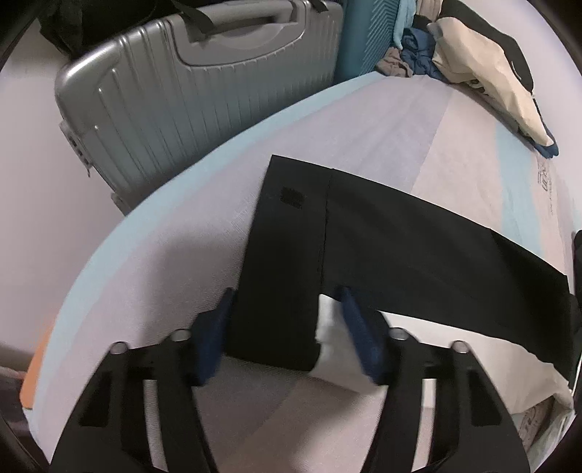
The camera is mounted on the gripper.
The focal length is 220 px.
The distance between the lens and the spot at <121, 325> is 12.1 cm.
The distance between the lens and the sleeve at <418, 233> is 14.9 cm.
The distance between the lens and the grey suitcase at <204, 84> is 18.4 cm.
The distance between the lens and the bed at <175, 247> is 15.2 cm.
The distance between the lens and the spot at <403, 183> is 19.7 cm.
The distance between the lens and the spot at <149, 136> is 18.3 cm.
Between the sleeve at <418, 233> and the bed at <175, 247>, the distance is 18.4 cm.
